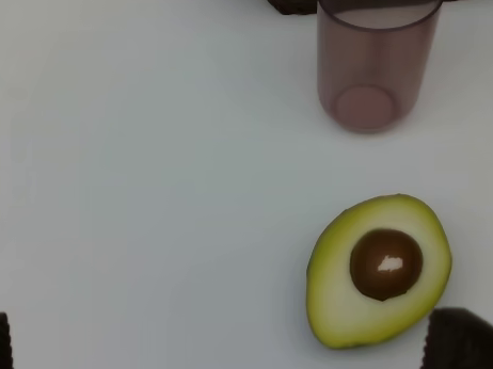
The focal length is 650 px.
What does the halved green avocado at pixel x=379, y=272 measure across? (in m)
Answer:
0.072
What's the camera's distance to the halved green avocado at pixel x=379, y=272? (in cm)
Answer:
28.9
